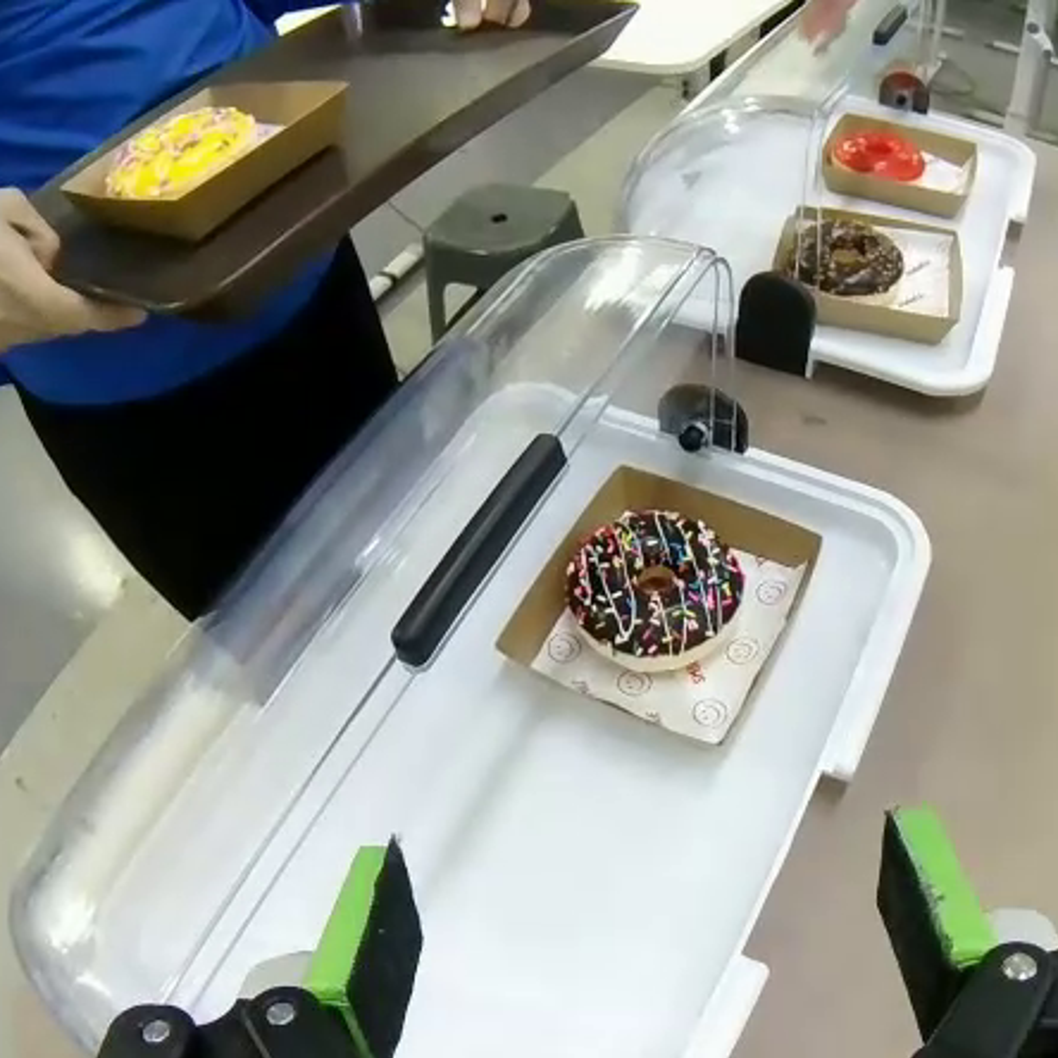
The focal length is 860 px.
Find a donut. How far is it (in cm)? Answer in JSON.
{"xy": [651, 582], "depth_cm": 44.9}
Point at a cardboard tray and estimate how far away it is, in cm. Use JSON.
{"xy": [954, 148], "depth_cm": 75.3}
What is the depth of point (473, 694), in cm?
45.8
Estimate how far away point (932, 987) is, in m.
0.104
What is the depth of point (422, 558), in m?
0.288
